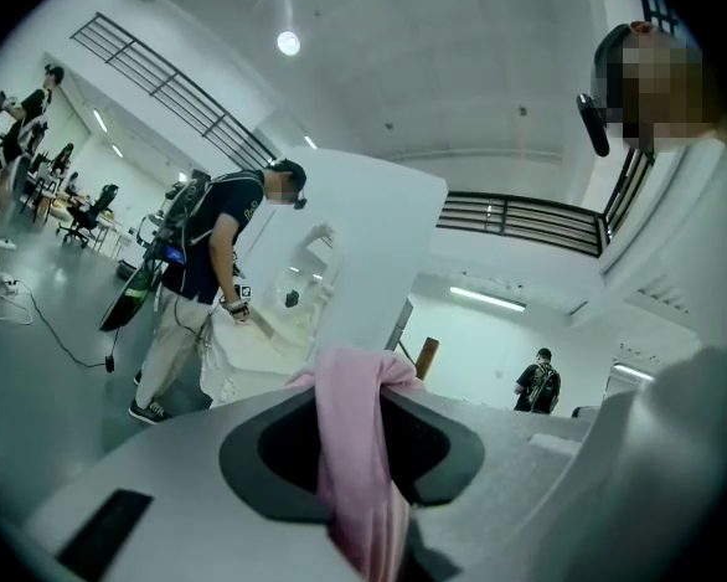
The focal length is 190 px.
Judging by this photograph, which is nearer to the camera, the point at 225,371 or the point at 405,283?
the point at 225,371

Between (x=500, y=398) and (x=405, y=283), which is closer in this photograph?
(x=405, y=283)

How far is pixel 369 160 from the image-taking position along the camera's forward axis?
59.52 inches

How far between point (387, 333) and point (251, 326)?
2.592 ft

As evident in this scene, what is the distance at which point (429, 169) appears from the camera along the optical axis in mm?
4743

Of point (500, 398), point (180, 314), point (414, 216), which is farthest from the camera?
point (500, 398)

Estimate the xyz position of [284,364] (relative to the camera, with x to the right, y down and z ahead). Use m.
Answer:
(-0.364, 0.344, 0.799)

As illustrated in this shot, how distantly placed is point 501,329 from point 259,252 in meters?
3.733

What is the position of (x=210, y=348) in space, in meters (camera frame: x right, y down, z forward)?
(-0.653, 0.248, 0.643)

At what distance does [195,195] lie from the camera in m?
0.548

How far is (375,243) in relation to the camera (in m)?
1.085

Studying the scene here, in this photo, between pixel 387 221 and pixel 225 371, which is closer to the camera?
pixel 225 371

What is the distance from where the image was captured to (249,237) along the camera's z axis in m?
1.932

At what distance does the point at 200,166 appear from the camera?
253.3 cm

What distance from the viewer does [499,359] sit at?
264.5 cm

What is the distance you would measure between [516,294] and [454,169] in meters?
3.816

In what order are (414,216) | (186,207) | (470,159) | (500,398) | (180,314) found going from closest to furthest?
(186,207) < (180,314) < (414,216) < (500,398) < (470,159)

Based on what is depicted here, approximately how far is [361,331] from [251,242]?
6.060 ft

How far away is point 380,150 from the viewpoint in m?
4.957

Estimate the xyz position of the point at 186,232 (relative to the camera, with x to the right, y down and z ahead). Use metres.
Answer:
(-0.703, -0.236, 0.553)

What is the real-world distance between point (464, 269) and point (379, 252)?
2220 millimetres

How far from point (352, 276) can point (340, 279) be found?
8.0cm

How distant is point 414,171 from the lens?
1.180 m
